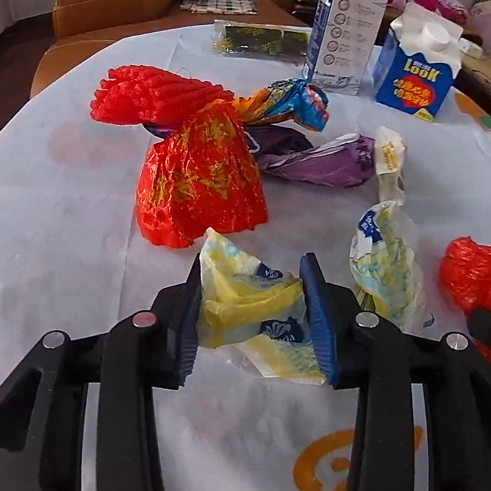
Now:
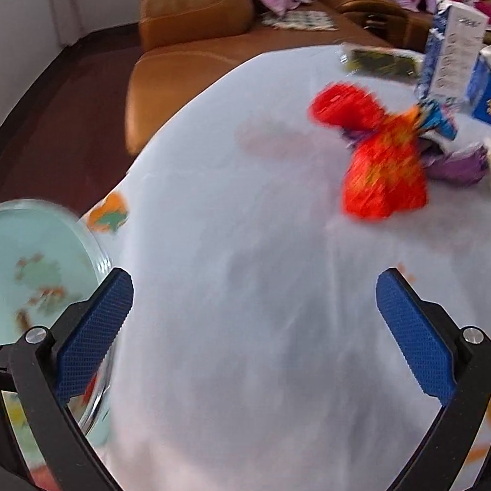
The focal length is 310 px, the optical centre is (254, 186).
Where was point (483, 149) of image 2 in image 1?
[362, 142]
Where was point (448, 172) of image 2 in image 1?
[309, 174]
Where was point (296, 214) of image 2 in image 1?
[85, 237]
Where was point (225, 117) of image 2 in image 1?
[51, 116]
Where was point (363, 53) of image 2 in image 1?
[239, 30]
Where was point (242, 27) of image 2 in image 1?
[157, 12]
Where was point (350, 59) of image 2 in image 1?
[223, 37]
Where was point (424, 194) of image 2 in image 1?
[260, 207]
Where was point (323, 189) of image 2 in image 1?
[128, 202]
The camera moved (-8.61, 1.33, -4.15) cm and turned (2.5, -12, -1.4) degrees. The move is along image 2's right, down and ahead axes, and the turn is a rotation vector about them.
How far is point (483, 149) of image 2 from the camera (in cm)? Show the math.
Same point in image 1: (362, 142)
Lens distortion: too large to triangulate
Estimated depth ≈ 20.1 cm
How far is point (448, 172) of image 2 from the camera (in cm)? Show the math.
Same point in image 1: (309, 174)
Lens distortion: too large to triangulate
Estimated depth ≈ 21.4 cm
